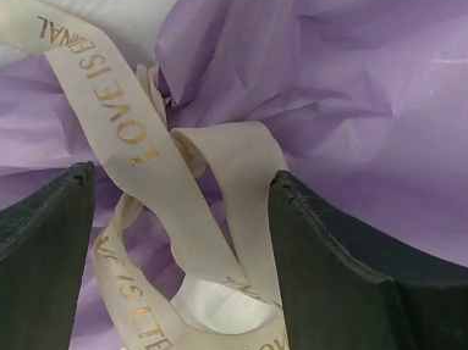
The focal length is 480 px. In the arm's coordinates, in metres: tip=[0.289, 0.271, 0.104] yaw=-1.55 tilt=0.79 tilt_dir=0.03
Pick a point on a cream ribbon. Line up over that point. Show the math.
Cream ribbon: pixel (152, 161)
Going straight down, the gripper lands at: (179, 173)
Offset right in the image ≈ -0.009 m
Offset up in the image ≈ 0.004 m
Image right, in the arm's axes = (cos(yaw), sin(yaw)) = (cos(-1.55), sin(-1.55)) = (0.021, -1.000)
Image up, in the arm's axes = (-sin(yaw), cos(yaw)) = (1.000, 0.021)
Move = offset right × image right + offset up × image up = -0.009 × (0.021, -1.000) + 0.004 × (1.000, 0.021) = (0.004, 0.009) m
Goal = tip + move = (0.289, 0.271) + (0.004, 0.009) = (0.293, 0.280) m
Distance to move = √(0.004² + 0.009²) = 0.010 m
Already lined up (within 0.02 m)? 0.010 < 0.02, so yes
